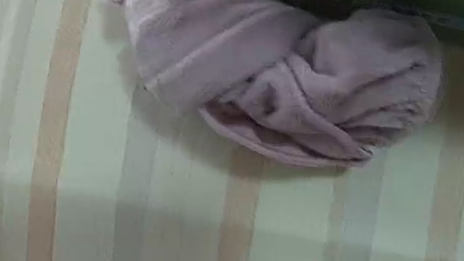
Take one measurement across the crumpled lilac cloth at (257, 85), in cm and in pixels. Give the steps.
Actual size ≈ 4.7 cm
Edge pixels: (240, 146), (282, 3)
Size in pixels = √((282 − 240)² + (146 − 3)²) = 149 px
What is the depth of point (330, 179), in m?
0.165
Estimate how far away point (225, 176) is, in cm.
16.8
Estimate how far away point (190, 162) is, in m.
0.169
